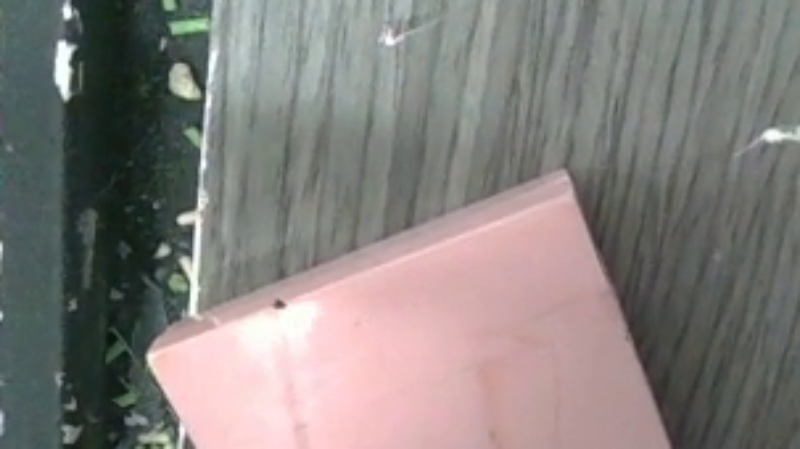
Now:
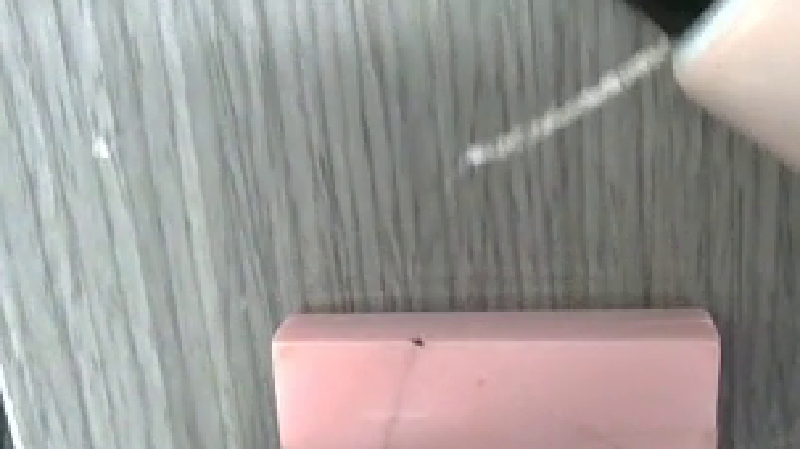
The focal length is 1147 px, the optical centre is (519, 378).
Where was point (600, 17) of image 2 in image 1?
out of view
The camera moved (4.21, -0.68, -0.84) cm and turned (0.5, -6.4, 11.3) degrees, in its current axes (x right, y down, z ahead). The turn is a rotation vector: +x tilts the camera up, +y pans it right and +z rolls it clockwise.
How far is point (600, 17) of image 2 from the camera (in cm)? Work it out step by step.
Same point in image 1: out of view, so can't triangulate
Depth by eye ~ 12.8 cm
